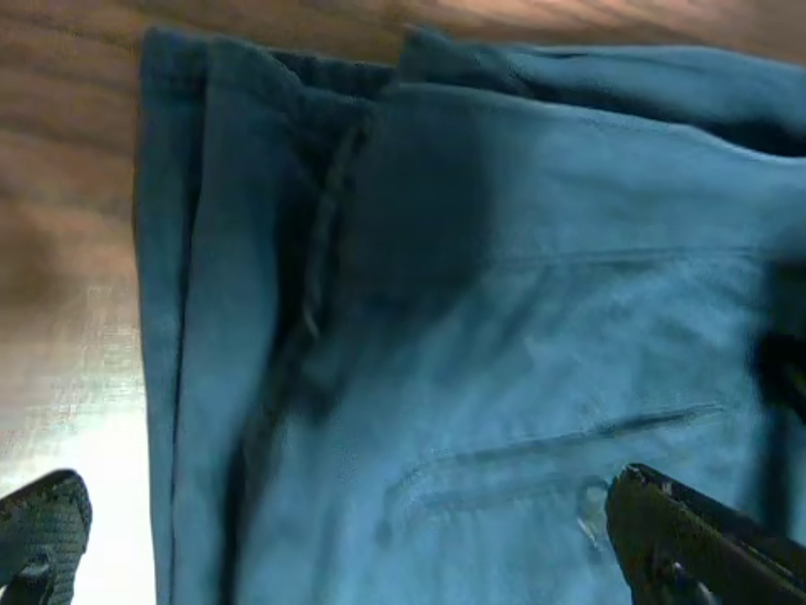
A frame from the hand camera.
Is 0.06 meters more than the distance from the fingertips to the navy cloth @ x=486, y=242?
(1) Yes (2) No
(2)

